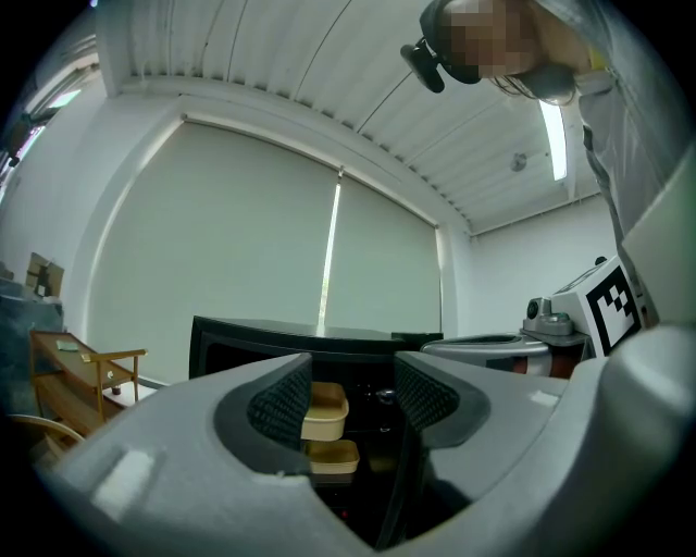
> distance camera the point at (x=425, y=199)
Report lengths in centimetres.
approximately 204.8 cm
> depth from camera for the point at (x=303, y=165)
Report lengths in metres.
approximately 1.386 m
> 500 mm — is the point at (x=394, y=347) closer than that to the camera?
yes
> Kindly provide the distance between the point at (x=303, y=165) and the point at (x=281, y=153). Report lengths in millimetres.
approximately 248 mm
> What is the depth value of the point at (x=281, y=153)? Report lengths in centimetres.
approximately 127.4 cm
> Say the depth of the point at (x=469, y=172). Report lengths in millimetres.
approximately 1662 mm
